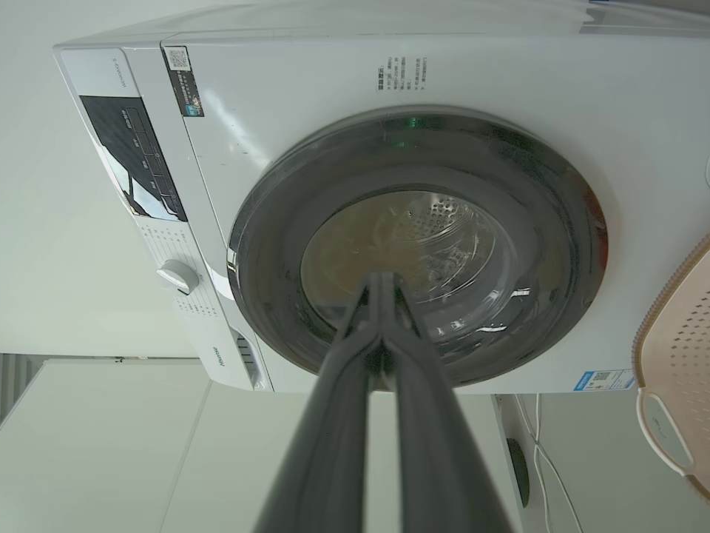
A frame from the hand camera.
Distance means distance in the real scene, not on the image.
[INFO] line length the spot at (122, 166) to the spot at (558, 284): 569 millimeters
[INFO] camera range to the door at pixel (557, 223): 410 millimeters
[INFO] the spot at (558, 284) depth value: 473 millimeters
